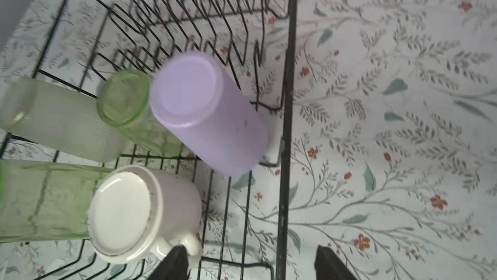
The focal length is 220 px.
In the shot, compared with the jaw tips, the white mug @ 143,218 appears higher.
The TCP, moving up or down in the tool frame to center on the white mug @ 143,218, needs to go 6 cm down.
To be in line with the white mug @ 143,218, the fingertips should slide 9 cm left.
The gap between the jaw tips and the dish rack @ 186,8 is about 44 cm.
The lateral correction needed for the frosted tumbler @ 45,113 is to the left.
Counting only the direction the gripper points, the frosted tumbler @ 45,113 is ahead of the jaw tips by 16 cm.
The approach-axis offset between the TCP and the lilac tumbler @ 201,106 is 8 cm.
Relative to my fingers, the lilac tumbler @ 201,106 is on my left.
